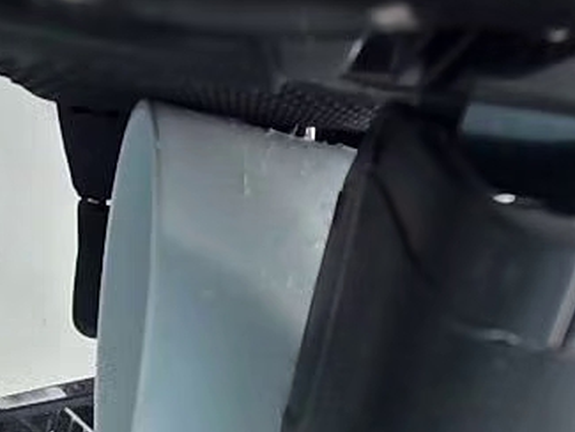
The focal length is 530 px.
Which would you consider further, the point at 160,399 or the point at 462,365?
the point at 160,399

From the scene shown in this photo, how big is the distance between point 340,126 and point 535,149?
5.7cm

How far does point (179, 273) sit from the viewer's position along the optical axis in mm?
86

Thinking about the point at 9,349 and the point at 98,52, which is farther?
the point at 9,349

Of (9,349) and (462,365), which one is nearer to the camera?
(462,365)

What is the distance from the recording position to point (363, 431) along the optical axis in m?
0.060

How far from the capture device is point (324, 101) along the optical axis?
9.8 cm

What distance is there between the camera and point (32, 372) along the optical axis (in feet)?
1.168

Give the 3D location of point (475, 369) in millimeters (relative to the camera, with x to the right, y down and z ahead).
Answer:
(18, 15, 52)

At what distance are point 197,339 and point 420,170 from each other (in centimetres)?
4.9

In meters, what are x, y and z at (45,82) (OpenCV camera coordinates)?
(-0.042, -0.023, 0.096)

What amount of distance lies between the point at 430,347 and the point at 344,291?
0.014 meters

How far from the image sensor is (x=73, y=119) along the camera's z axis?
12.5cm

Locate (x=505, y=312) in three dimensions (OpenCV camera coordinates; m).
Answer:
(0.020, 0.009, 0.049)

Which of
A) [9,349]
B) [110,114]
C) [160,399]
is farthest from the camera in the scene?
[9,349]

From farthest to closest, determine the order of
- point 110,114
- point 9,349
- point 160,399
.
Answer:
point 9,349 > point 110,114 > point 160,399

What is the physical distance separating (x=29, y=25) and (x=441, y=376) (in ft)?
0.174

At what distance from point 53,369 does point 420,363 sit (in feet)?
1.172

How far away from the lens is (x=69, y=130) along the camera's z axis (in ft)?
0.420

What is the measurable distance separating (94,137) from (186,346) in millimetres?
64

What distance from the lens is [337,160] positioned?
0.106 m

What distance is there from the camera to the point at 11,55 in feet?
0.204

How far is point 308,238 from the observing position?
0.095 m
